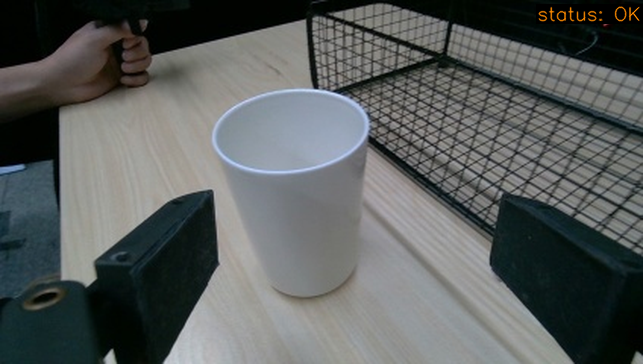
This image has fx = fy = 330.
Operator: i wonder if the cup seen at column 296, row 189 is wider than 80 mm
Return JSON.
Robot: {"value": false}
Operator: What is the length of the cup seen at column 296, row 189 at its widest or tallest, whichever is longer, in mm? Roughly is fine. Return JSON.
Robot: {"value_mm": 117}
